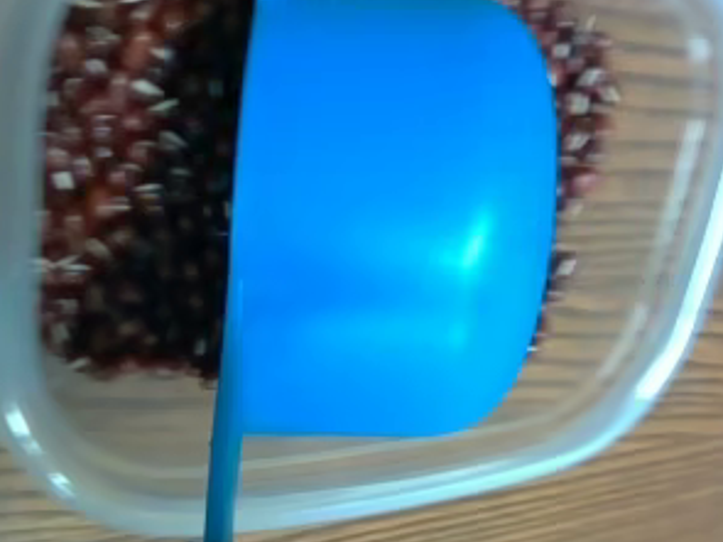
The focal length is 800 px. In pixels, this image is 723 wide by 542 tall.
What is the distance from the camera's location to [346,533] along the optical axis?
265 millimetres

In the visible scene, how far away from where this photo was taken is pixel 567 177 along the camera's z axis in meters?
0.203

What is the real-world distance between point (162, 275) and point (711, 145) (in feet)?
0.397

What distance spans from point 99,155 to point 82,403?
81mm

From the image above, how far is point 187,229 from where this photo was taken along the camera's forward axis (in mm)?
159

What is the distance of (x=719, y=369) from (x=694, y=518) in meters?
0.079

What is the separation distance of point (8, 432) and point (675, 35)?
0.789 ft

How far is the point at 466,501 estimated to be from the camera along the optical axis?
29.3cm

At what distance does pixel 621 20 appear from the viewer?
0.847ft

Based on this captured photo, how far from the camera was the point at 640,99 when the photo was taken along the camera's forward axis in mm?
274

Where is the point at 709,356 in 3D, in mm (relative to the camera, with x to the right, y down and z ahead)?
(138, 35, 344)

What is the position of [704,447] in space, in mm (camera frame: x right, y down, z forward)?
(146, 77, 366)

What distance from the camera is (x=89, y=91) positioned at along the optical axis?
13.9 cm

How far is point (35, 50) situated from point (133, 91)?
0.043m

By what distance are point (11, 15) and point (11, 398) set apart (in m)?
0.054

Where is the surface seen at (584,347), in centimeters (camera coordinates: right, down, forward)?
(7.8, 2.8, 29.9)

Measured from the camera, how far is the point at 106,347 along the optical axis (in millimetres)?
156

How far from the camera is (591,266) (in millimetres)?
287
